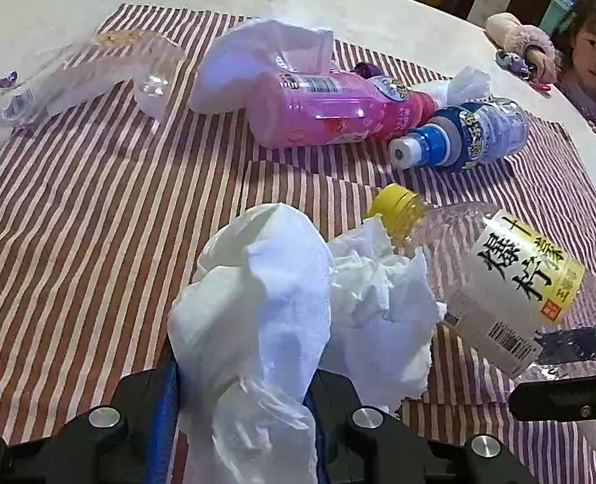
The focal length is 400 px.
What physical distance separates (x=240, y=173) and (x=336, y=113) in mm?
75

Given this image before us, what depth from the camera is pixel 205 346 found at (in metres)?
0.100

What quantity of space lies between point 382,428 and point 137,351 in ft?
0.441

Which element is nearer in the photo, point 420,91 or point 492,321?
point 492,321

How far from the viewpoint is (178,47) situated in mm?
315

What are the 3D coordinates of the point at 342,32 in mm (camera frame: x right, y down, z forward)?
(63, -256, 450)

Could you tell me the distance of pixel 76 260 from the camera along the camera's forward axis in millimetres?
190

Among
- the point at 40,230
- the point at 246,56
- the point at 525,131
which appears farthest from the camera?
the point at 525,131

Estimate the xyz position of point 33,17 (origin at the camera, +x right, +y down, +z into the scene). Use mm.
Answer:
(-293, -265, 337)

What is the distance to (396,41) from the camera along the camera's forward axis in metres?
0.481

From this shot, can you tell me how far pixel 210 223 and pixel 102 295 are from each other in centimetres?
7.4

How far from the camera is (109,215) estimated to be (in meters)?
0.212

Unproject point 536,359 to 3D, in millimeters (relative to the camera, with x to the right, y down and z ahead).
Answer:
(116, 54, 161)

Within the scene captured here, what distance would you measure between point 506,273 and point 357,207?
0.117 metres

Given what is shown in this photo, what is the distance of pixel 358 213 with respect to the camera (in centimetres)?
26.2

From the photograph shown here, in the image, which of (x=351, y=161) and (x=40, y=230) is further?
(x=351, y=161)

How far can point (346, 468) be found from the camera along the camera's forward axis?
7.1 cm

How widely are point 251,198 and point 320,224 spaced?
0.045 m

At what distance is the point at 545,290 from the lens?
16.3cm

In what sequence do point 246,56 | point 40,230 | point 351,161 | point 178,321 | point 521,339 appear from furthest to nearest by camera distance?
1. point 351,161
2. point 246,56
3. point 40,230
4. point 521,339
5. point 178,321

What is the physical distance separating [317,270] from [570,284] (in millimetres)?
138

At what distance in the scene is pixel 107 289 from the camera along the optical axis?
0.611 feet
